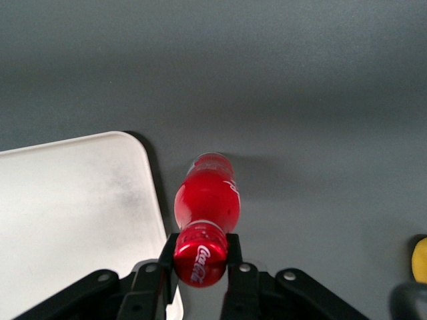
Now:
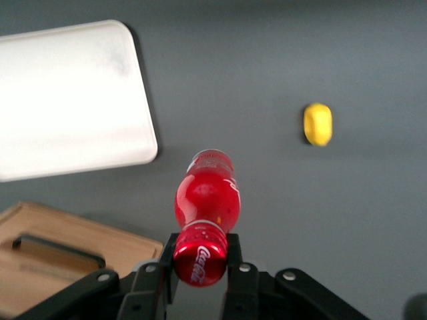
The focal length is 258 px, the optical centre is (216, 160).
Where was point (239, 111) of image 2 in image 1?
[312, 248]
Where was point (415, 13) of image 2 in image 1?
out of view
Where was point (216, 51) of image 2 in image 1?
[276, 166]
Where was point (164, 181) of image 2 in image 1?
out of view
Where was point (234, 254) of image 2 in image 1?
on the gripper
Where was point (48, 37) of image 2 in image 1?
[14, 157]
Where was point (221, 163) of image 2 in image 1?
moved
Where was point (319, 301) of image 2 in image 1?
on the gripper
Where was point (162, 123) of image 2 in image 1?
hidden
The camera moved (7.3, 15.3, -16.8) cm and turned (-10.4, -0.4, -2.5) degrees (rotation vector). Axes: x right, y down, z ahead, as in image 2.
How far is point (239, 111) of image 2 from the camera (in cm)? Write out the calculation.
Match in image 1: (312, 248)
Lens distortion: small
Without the rotation = (312, 248) rotated by (10.4, 0.4, 2.5) degrees = (307, 202)
Parallax in y = 202 - 111 = 91 px
Pixels from centre = 202 - 160 = 42 px
Depth = (focal length × move down - pixels from centre × move ahead) / parallax = (258 × 15.3 - 42 × (-16.8)) / 91 = (3947.4 - (-705.6)) / 91 = 4653 / 91 = 51.1 cm
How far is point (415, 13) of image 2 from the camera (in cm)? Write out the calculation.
Match in image 1: out of view, so can't triangulate
Depth by eye ≈ 44.4 cm
